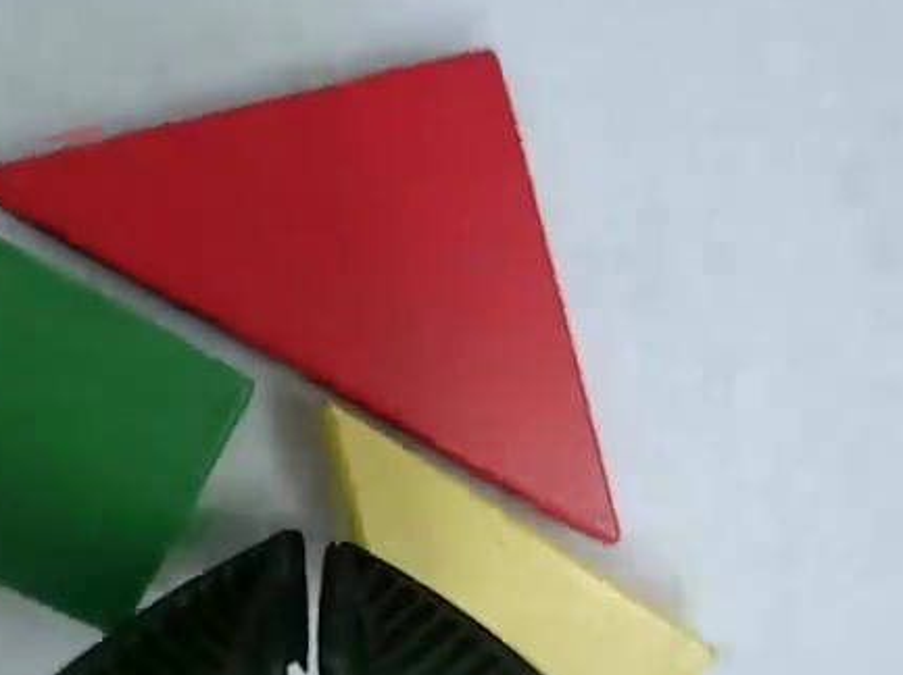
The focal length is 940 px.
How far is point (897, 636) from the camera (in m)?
0.155
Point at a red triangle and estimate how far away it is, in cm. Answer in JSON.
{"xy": [336, 253], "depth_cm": 11.7}
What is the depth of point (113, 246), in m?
0.111
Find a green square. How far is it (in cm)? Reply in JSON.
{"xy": [46, 419], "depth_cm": 10.8}
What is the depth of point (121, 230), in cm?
11.0
